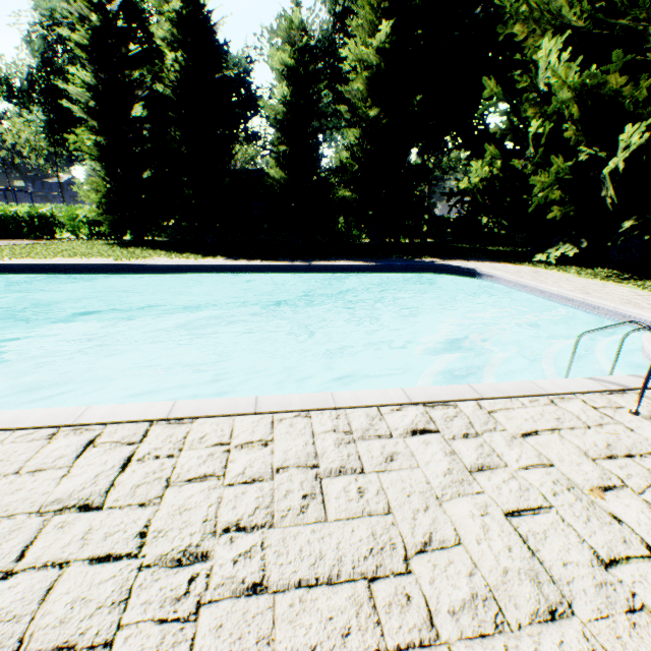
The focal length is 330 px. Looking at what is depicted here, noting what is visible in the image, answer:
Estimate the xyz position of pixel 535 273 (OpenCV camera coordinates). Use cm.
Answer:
(790, -197, 1224)

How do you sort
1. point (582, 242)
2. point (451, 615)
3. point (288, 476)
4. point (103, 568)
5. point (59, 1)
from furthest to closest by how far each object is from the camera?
point (59, 1) → point (582, 242) → point (288, 476) → point (103, 568) → point (451, 615)

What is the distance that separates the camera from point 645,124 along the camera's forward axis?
9.56 meters

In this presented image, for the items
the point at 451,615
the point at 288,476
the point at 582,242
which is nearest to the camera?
the point at 451,615

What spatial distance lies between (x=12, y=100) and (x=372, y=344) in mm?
39635

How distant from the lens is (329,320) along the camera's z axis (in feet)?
44.1

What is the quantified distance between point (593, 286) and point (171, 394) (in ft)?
41.8

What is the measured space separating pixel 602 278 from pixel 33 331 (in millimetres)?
20505

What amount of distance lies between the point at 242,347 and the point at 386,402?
27.4 ft

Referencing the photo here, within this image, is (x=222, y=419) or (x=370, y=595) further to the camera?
(x=222, y=419)

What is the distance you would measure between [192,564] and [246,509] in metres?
0.44

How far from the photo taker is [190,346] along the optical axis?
37.2ft

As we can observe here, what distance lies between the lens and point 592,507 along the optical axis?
7.70 ft

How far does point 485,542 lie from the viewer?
6.80ft

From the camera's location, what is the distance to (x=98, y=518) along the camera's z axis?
2172mm

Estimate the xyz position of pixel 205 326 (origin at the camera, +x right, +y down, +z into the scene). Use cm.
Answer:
(-482, 2, 1312)

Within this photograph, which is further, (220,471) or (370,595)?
(220,471)

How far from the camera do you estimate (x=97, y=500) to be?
2.30m

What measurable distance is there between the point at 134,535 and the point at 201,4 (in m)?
21.9

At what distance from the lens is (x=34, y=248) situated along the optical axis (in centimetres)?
1541

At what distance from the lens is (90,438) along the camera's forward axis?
2914mm

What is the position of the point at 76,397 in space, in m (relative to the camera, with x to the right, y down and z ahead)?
(-6.39, 1.84, 8.37)

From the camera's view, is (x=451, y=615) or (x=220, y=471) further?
(x=220, y=471)
